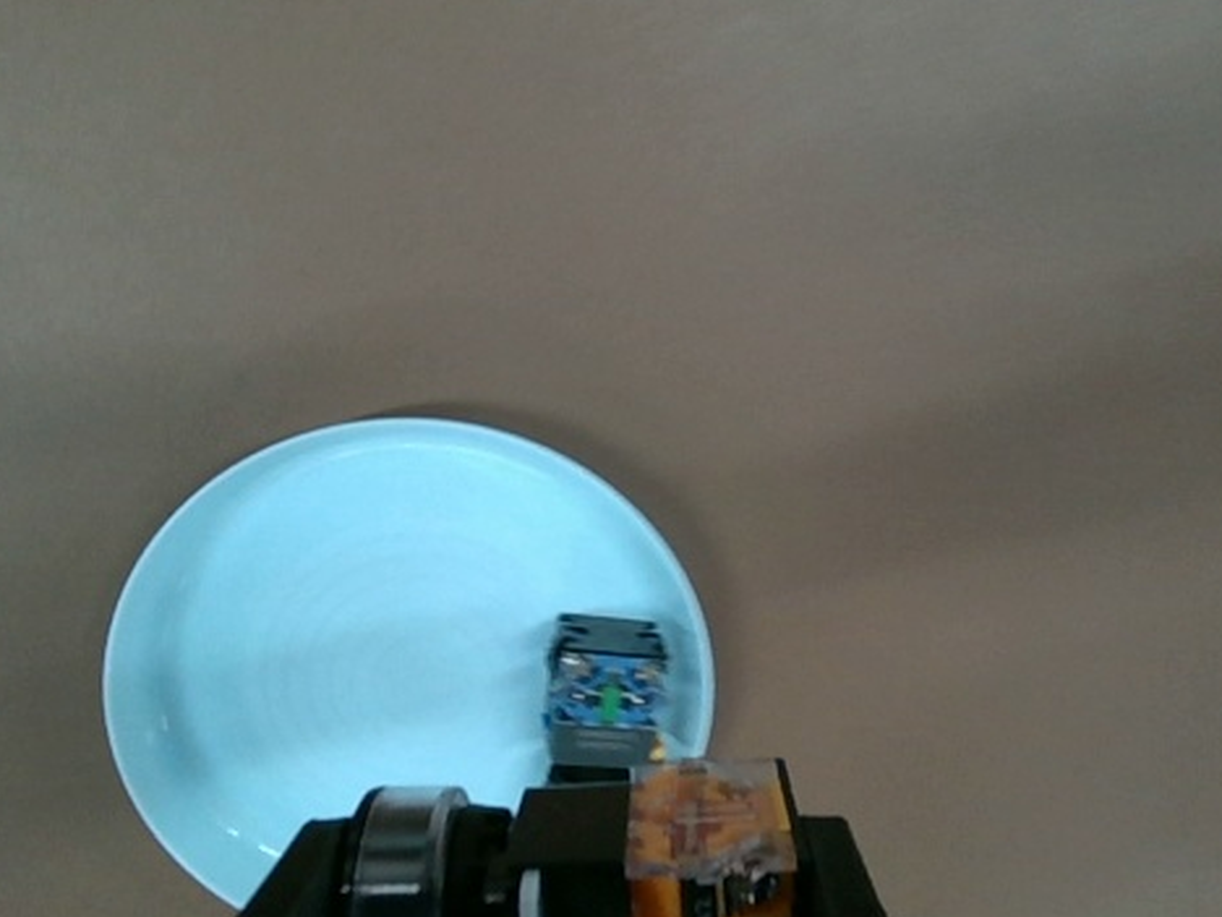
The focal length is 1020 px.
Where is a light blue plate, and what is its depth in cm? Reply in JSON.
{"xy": [330, 636], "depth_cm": 32.3}
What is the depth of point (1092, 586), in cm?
35.2
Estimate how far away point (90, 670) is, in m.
0.320
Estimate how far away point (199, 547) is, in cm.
30.6
